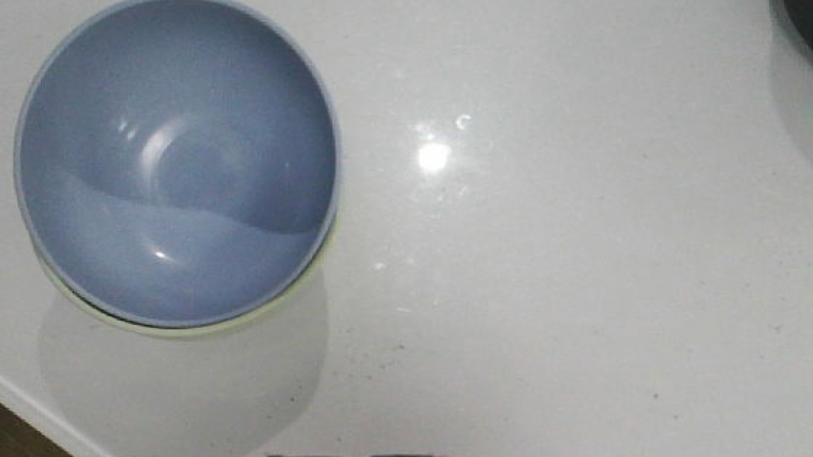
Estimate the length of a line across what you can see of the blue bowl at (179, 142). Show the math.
Physical size ~ 13.2 cm
Edge pixels: (15, 161), (336, 161)
Size in the image = 336 - 15 = 321 px
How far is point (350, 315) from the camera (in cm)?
35.0
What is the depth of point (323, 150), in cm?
30.5
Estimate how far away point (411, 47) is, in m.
0.402
